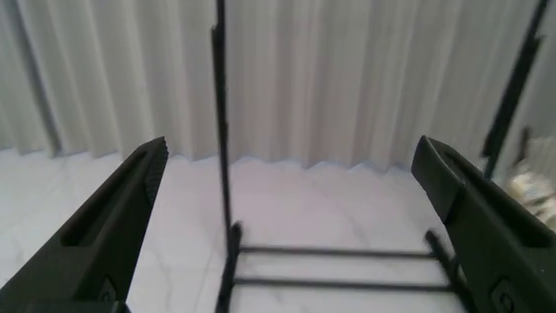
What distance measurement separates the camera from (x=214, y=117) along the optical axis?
1.62 meters

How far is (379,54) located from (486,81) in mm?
502

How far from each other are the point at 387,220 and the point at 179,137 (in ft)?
3.55

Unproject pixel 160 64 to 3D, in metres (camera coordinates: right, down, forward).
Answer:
(-0.551, -0.434, 1.492)

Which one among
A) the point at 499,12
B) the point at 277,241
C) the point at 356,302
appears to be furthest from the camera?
the point at 499,12

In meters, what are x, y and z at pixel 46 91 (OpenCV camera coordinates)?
(-1.141, -0.321, 1.526)

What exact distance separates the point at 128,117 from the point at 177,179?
1.403ft

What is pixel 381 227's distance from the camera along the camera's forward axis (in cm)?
127.6

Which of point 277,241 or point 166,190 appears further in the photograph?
point 166,190

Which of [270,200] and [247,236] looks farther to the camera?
[270,200]

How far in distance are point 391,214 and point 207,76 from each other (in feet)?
3.38

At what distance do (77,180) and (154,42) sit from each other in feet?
2.45

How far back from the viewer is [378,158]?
5.468 feet

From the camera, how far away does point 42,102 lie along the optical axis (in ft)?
5.13

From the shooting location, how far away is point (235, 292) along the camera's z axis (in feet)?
3.17

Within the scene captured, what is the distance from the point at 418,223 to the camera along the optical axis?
1305mm

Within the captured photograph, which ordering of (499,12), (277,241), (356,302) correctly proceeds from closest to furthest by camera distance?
(356,302), (277,241), (499,12)

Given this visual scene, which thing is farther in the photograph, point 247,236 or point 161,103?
point 161,103

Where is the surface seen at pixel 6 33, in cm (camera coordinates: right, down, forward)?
(-122.8, -55.7, 138.9)

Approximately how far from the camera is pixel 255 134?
169.0 centimetres

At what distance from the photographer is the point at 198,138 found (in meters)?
1.66

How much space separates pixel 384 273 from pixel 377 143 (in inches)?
29.66

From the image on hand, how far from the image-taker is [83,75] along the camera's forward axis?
59.03 inches
